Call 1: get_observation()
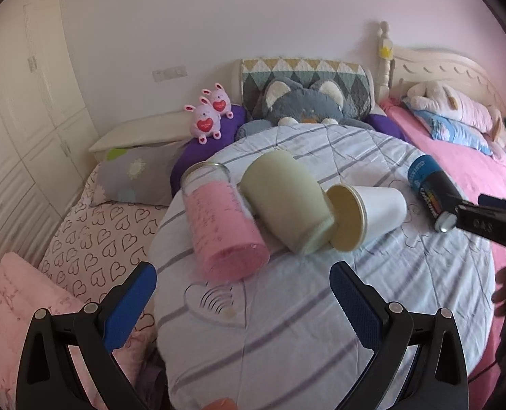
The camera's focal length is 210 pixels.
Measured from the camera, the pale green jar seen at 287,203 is 201mm away.
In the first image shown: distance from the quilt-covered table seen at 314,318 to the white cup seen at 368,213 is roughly 112mm
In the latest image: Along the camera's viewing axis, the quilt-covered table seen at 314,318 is 172mm out.
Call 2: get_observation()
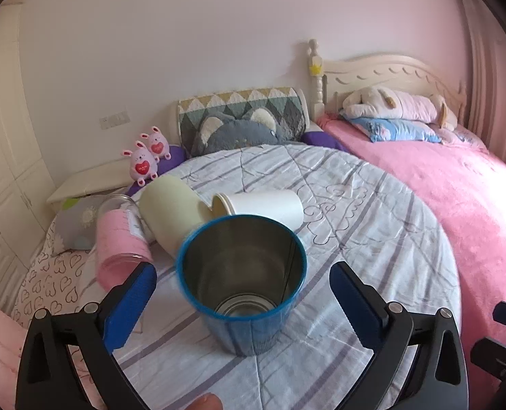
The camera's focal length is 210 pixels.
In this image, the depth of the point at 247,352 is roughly 134mm.
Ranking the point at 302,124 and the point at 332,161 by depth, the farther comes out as the point at 302,124.
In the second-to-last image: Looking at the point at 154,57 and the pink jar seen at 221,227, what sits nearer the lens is the pink jar seen at 221,227.
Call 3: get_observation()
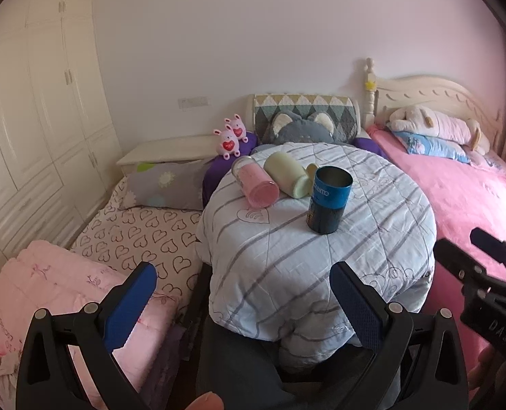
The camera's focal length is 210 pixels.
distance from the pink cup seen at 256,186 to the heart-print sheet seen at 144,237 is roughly 866mm
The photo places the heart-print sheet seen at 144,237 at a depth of 1009mm.
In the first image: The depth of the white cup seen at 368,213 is 178mm.
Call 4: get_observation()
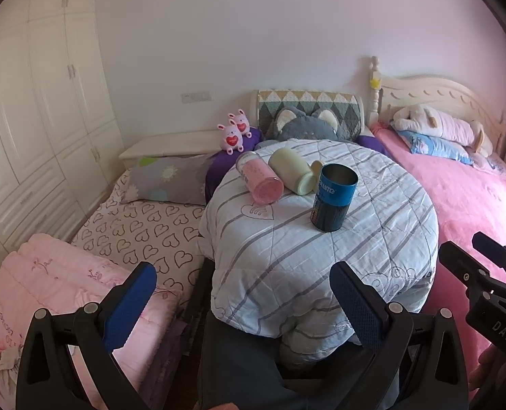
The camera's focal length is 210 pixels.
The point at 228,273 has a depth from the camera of 382mm.
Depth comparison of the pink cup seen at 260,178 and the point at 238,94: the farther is the point at 238,94.
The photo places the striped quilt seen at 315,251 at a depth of 334mm.
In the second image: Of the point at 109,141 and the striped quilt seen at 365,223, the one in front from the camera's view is the striped quilt seen at 365,223.
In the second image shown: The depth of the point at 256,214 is 213mm.
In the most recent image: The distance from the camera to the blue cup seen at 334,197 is 316mm.
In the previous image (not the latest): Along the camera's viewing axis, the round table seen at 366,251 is 323mm out.
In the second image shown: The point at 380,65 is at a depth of 972mm.
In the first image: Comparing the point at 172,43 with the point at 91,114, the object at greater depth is the point at 91,114.
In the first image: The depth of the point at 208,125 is 693mm.
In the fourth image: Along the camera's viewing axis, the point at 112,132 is 1647mm out.
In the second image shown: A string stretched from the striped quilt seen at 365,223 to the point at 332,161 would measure 187mm.
